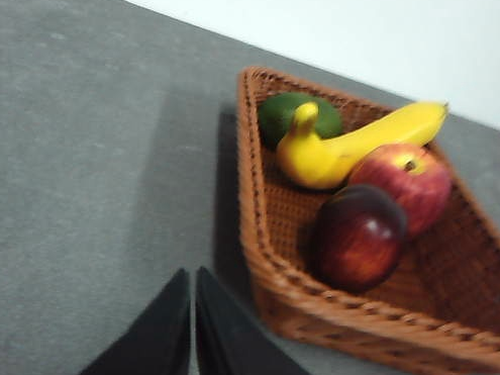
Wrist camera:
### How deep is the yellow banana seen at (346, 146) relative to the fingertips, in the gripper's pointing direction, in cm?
25.4cm.

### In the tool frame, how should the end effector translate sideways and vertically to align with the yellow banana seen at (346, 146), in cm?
12.4cm to the right, 4.1cm down.

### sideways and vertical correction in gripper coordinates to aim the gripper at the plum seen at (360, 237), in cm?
9.8cm to the right, 6.1cm down.

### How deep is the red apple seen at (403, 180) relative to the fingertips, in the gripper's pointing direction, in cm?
19.7cm.

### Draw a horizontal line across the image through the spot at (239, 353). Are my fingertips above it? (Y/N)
Y.

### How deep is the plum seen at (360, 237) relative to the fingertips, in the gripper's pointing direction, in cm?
13.7cm.

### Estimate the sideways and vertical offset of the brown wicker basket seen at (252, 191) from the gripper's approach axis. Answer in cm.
3.3cm to the right, 3.4cm down.

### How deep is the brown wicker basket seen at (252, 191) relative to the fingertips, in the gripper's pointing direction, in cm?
14.1cm.

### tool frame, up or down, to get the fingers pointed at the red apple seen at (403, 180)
Down.

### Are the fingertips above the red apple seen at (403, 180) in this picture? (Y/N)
N.

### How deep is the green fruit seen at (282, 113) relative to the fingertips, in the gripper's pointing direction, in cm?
28.9cm.

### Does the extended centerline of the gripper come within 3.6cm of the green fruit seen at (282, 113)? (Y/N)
N.

